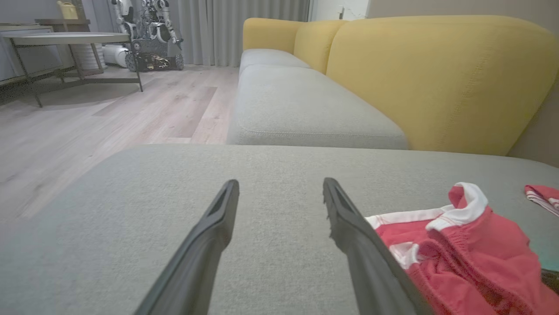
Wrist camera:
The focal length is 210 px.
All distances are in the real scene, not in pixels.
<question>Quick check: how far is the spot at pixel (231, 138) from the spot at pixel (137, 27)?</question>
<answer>3.22 m.</answer>
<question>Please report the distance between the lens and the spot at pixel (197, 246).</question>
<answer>0.07 m.</answer>
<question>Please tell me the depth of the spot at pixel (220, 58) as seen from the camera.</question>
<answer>3.32 m.</answer>
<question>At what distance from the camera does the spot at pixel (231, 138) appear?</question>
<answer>0.63 m.</answer>
